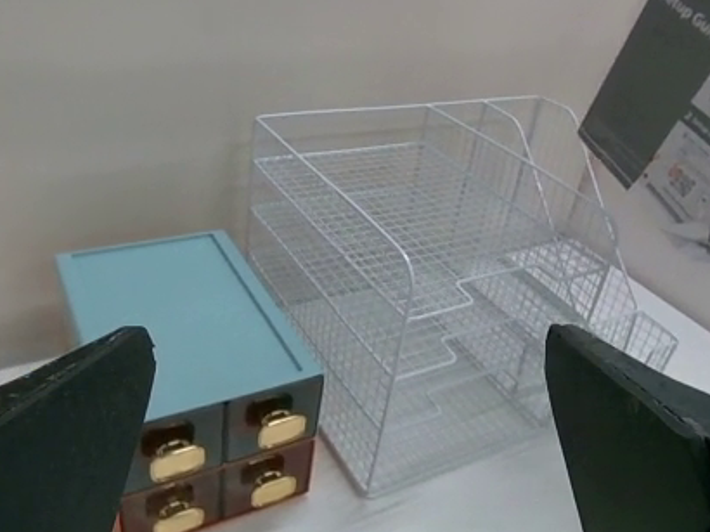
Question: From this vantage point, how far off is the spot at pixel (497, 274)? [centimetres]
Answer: Roughly 94.7 cm from the viewpoint.

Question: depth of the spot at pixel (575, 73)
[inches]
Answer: About 36.2 in.

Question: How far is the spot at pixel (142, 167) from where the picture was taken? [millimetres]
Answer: 684 mm, roughly.

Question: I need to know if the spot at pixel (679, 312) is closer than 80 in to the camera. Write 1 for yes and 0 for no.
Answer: 1

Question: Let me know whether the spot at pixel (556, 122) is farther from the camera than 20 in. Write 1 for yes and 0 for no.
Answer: 1

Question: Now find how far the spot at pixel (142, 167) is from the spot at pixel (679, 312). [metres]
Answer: My estimate is 0.730 m.

